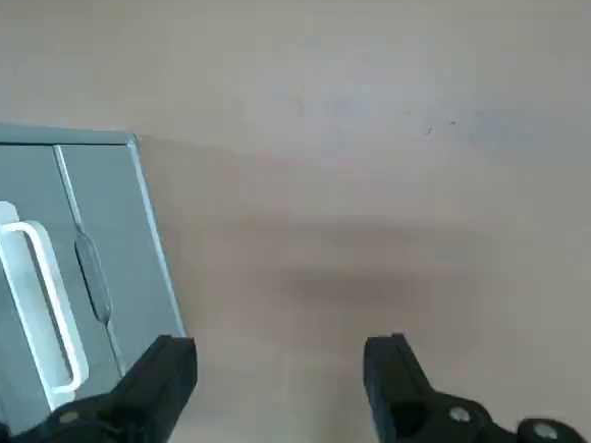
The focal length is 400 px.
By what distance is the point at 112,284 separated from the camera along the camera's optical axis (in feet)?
1.617

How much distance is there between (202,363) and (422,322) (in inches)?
14.09

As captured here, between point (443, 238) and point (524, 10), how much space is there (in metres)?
0.320

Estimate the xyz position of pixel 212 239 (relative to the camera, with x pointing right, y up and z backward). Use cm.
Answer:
(-12.7, -2.8, -60.8)

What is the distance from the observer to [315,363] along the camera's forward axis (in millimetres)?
625

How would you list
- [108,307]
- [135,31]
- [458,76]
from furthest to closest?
[135,31]
[458,76]
[108,307]

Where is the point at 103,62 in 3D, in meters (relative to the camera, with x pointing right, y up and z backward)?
(-0.281, 0.233, -0.580)

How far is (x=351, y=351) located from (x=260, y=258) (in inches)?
8.03

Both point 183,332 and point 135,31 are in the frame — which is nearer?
point 135,31

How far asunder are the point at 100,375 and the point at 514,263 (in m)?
0.558

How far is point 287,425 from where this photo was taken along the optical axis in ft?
2.138

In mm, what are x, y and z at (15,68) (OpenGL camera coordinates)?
(-419, 229, -597)

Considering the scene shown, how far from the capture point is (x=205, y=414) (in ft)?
2.191

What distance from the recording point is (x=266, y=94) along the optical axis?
560mm

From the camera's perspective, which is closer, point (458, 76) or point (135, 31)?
point (458, 76)

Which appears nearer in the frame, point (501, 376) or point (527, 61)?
point (527, 61)

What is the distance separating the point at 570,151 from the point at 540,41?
15.3cm

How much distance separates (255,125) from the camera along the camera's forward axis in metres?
0.570

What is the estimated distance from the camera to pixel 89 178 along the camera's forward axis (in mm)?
484

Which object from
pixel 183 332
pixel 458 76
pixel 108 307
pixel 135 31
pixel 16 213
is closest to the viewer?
pixel 16 213

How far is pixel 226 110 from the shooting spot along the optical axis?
1.873ft

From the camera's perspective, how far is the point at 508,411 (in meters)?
0.601

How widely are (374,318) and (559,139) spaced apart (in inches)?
14.29
